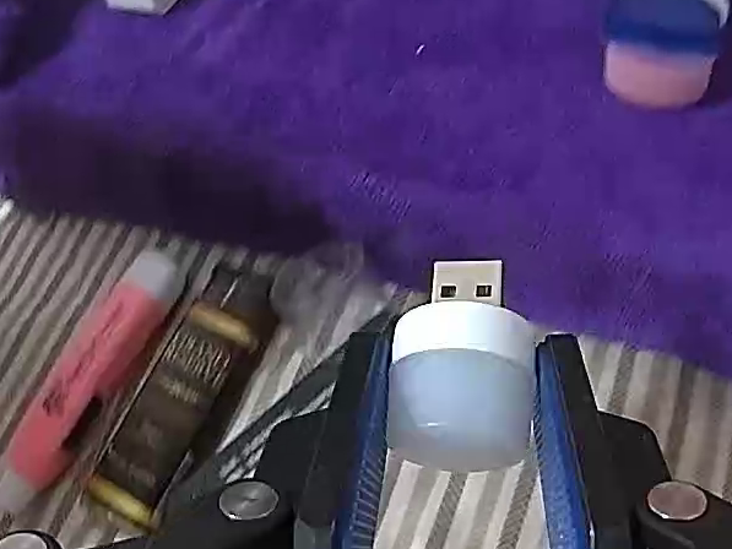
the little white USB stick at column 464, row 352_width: 21 millimetres
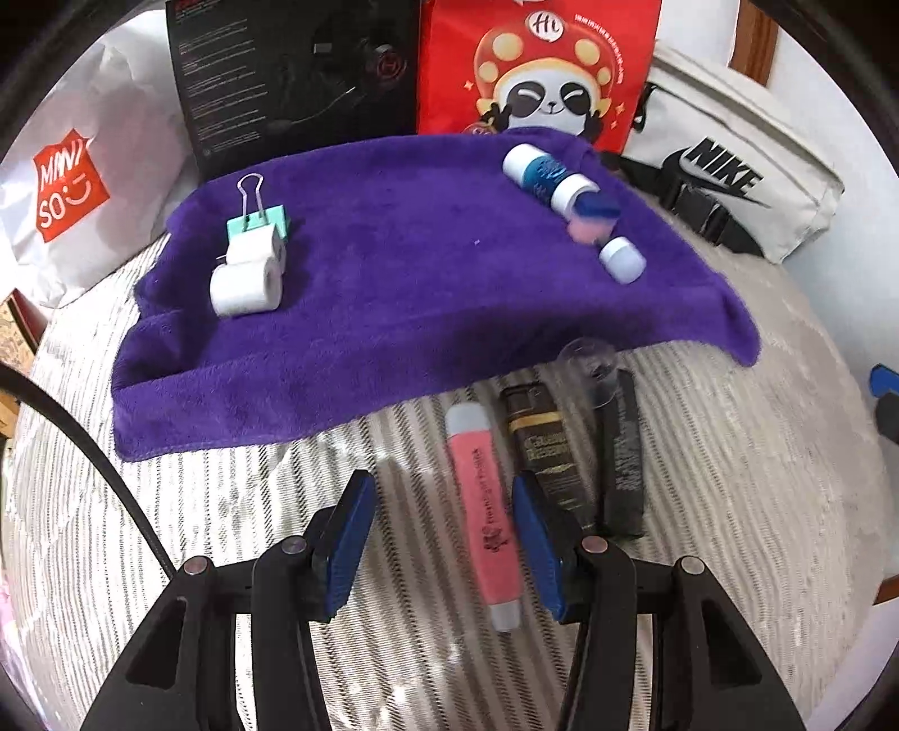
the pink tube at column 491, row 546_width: 15 millimetres
